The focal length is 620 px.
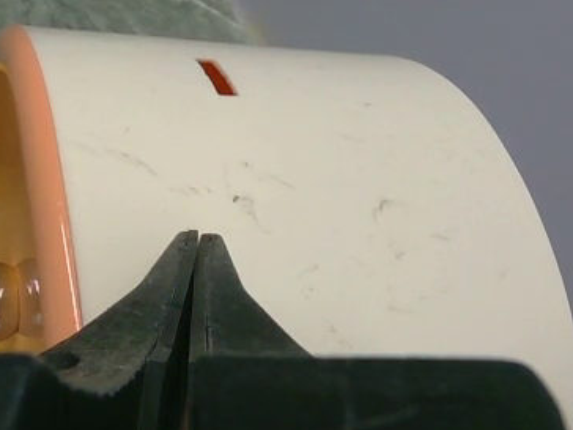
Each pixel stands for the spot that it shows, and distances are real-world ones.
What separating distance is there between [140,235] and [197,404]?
12.1cm

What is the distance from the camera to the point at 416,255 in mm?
191

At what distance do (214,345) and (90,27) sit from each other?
0.44 meters

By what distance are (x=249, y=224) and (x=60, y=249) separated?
0.166ft

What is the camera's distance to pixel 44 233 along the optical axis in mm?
141

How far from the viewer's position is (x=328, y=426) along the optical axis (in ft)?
0.11

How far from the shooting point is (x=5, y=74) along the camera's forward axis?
0.18m

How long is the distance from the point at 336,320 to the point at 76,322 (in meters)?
0.07

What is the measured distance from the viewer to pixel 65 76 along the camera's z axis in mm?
165

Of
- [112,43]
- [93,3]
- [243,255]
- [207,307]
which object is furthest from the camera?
[93,3]

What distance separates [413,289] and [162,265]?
9.2 centimetres

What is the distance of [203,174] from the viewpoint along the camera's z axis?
167 millimetres

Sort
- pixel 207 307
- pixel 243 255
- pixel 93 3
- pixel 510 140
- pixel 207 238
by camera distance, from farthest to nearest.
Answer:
pixel 93 3, pixel 510 140, pixel 243 255, pixel 207 238, pixel 207 307

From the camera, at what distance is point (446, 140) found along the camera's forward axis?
220mm

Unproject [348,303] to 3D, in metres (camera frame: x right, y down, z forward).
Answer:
(0.017, 0.024, 0.174)

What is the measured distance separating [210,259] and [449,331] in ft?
0.31

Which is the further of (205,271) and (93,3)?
(93,3)

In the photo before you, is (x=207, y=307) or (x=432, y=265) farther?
(x=432, y=265)

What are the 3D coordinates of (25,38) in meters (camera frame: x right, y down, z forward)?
(-0.077, -0.052, 0.172)

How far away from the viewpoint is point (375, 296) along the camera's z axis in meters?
0.18

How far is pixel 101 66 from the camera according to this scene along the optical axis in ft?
0.58

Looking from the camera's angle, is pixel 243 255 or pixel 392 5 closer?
pixel 243 255

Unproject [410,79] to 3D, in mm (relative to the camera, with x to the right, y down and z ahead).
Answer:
(47, -52, 241)
